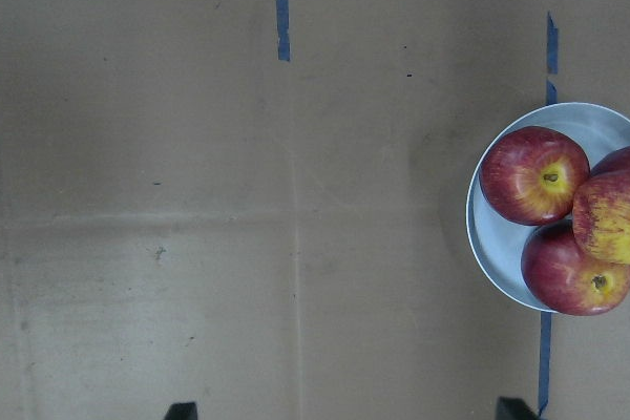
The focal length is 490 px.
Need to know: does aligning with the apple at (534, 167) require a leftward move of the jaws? Nope
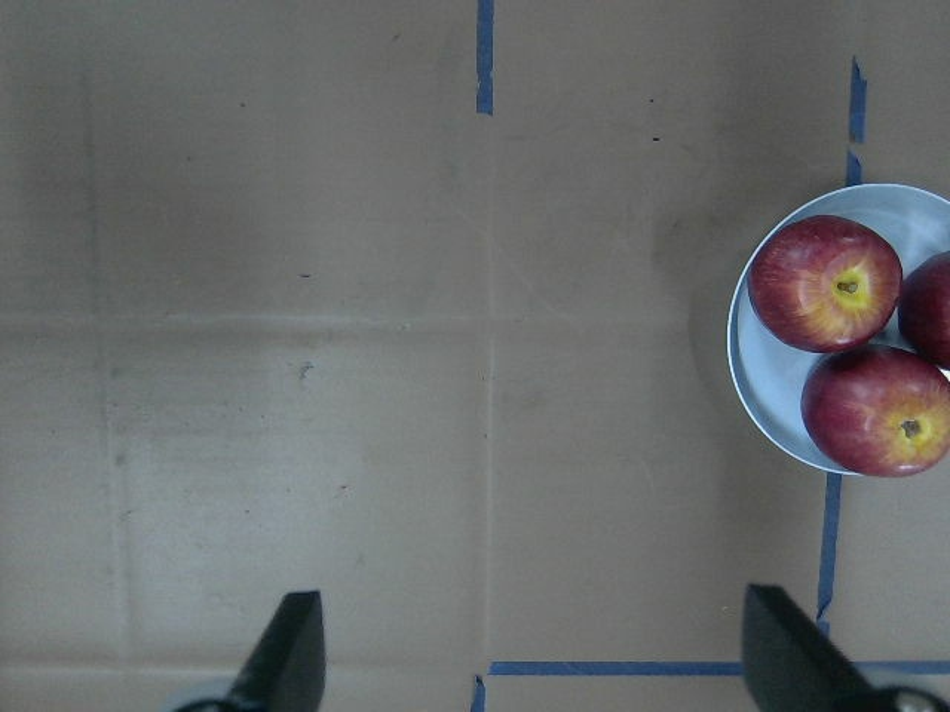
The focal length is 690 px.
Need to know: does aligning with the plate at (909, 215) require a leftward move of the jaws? Nope
